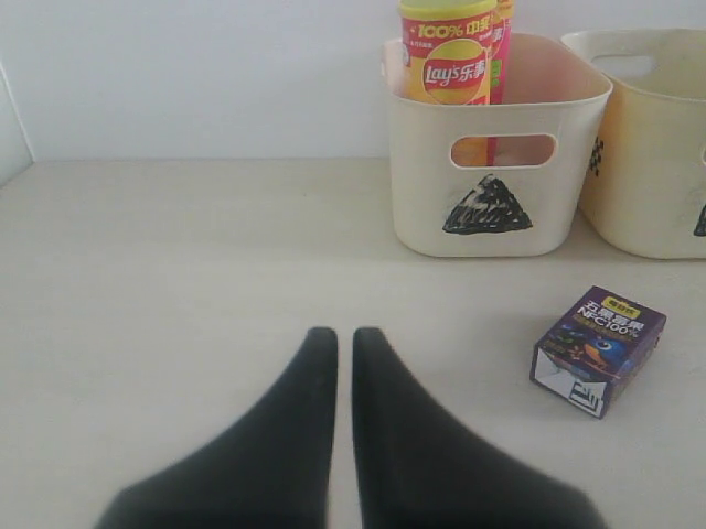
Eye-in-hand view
<question>What depth would a depth sensor at the camera report for point (352, 84)?</question>
<answer>64.3 cm</answer>
<question>Kindly provide the distance between point (407, 467) and point (591, 416).</question>
<answer>31.7 cm</answer>
<question>what is distance of point (591, 416) to the camera</question>
<answer>33.6 cm</answer>
<question>Taking 30 cm as the threshold, is point (551, 18) beyond it from the camera? Write 1 for yes and 0 for no.</question>
<answer>1</answer>
<question>Work out how far point (551, 18) is from point (677, 46).</question>
<answer>14.0 cm</answer>
<question>How much distance separates the camera from point (612, 373)?</question>
<answer>32.0 cm</answer>
<question>How far does point (333, 246) sit from point (612, 373)?</question>
<answer>26.6 cm</answer>
<question>Can you tell how far point (407, 467) is from the camera?</question>
<answer>6.4 cm</answer>
